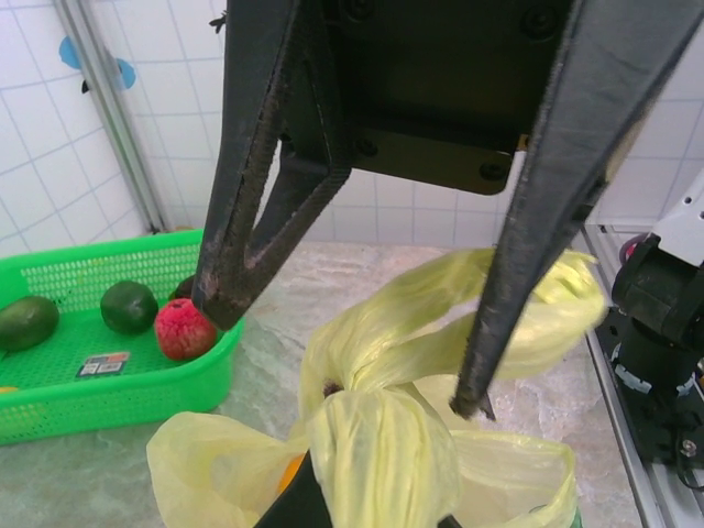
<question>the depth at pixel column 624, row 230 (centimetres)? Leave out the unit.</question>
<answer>66.2</answer>
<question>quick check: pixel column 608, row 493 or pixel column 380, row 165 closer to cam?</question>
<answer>pixel column 380, row 165</answer>
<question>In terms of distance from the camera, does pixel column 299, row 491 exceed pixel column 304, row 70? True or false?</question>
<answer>False</answer>
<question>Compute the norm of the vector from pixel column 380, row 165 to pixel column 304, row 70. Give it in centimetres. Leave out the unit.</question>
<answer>4.8</answer>
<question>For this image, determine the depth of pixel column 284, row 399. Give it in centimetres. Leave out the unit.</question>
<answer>45.3</answer>
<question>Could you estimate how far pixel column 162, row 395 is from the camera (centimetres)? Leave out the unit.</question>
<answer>39.9</answer>
